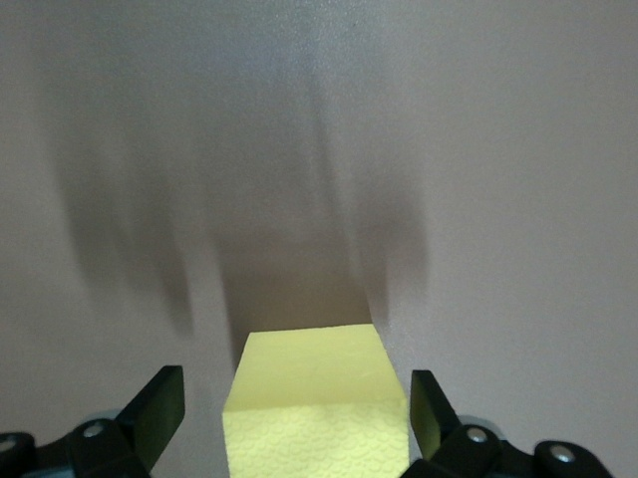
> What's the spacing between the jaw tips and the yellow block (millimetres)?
About 45 mm.
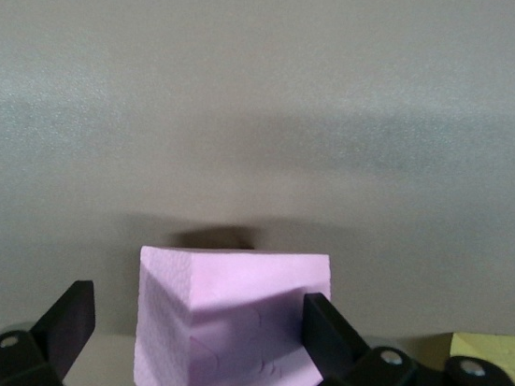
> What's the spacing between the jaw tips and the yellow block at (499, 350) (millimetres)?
About 172 mm.
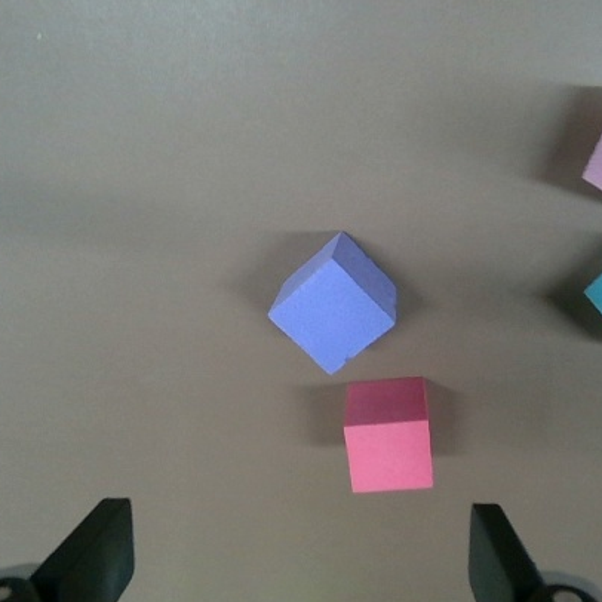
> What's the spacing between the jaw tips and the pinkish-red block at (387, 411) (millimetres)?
About 253 mm.
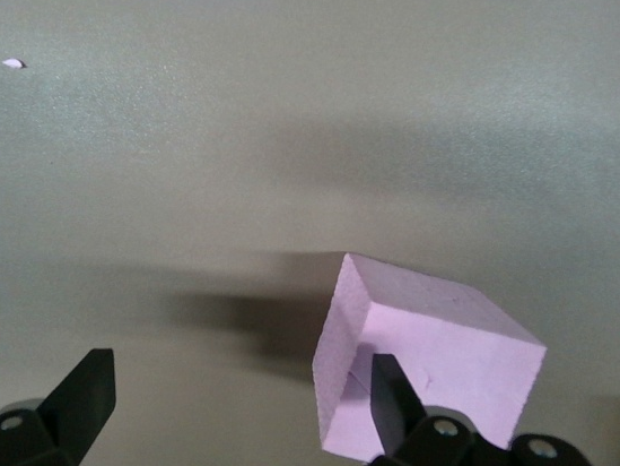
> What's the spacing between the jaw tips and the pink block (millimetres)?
About 80 mm.
